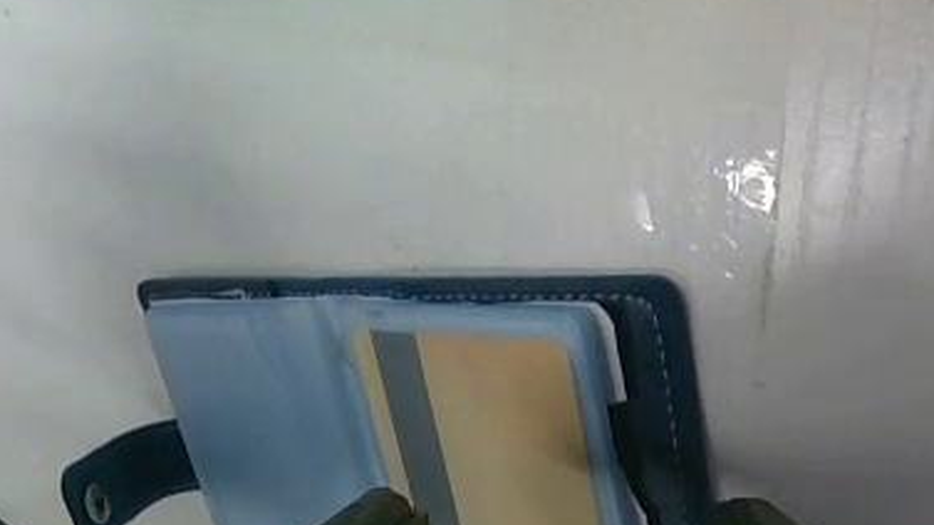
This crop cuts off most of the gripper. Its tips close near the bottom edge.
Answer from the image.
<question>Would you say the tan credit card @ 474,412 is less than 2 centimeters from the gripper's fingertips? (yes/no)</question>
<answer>No</answer>
